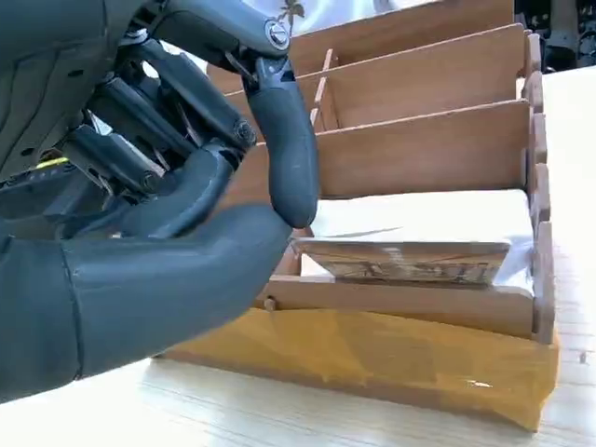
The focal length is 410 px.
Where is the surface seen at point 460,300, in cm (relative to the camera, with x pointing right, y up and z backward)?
(5.4, -2.6, -13.9)

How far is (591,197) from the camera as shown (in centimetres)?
27.4

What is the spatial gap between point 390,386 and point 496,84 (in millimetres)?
157

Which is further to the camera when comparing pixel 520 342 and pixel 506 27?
pixel 506 27

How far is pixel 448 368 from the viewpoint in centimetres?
15.9

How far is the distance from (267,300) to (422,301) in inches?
2.46

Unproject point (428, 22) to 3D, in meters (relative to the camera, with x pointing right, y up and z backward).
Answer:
(0.070, 0.108, -0.224)

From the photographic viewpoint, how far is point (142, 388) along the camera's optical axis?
0.225 meters

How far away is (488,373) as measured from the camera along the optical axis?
0.152 meters

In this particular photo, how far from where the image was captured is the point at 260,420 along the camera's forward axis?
192 mm

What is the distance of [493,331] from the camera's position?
14.2 centimetres

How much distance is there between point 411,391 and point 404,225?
0.072 m

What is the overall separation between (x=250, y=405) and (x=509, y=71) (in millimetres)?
210

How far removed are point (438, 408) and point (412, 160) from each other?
0.111 m

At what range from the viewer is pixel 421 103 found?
227 mm

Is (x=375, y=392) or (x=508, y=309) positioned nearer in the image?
(x=508, y=309)

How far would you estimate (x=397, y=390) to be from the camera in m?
0.179

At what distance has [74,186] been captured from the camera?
0.433 m

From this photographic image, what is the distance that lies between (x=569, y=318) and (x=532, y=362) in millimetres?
79

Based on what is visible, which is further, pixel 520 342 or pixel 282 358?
pixel 282 358

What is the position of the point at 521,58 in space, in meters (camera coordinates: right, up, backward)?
(0.107, 0.079, -0.203)
